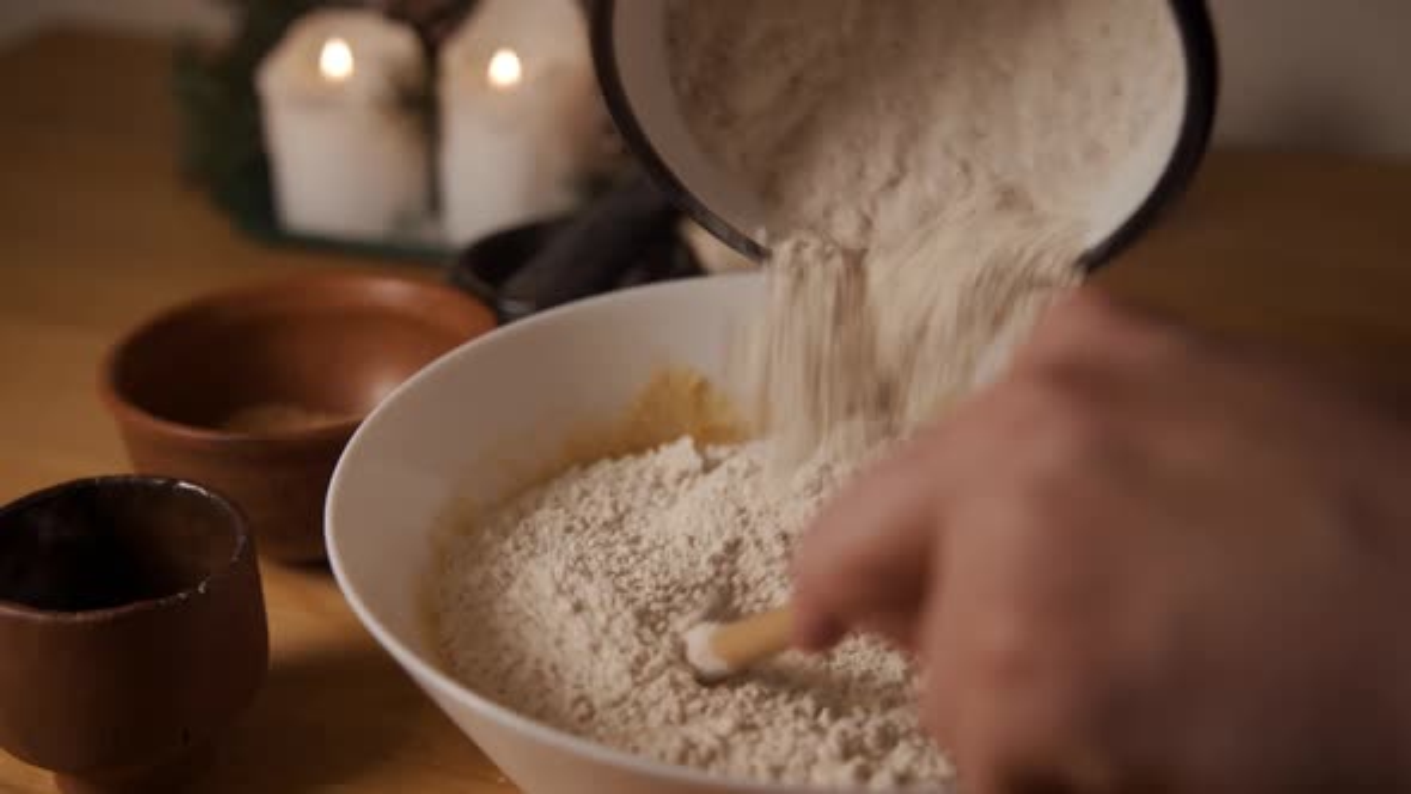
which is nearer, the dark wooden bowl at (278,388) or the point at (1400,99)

The dark wooden bowl at (278,388)

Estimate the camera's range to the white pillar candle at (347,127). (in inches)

37.2 in

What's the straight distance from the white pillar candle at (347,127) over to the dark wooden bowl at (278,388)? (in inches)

6.5 in

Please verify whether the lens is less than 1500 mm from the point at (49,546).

Yes

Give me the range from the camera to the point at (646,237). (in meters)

0.865 m

